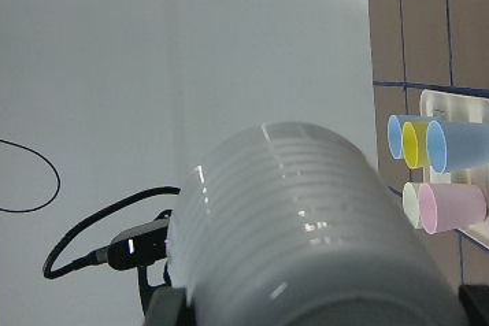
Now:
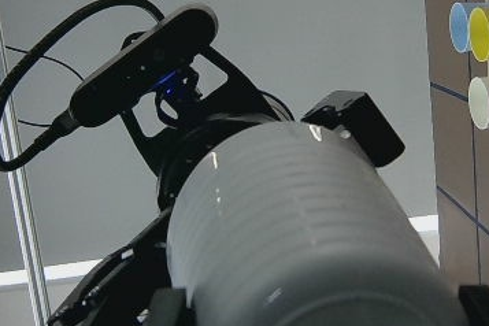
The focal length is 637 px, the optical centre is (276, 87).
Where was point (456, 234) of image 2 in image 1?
out of view
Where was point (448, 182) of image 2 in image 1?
hidden
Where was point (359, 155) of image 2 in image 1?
moved
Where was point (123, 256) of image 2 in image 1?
moved
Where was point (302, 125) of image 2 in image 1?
moved
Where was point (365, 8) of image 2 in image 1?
[329, 105]
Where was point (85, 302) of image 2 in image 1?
moved
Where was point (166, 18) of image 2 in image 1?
moved
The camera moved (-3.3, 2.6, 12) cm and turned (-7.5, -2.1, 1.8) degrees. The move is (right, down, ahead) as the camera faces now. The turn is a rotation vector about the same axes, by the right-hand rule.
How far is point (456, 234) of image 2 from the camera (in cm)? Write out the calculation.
In image 1: out of view, so can't triangulate
Estimated depth: about 135.3 cm
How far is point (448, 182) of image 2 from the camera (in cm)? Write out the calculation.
In image 1: hidden, so can't triangulate
Estimated depth: about 136.5 cm
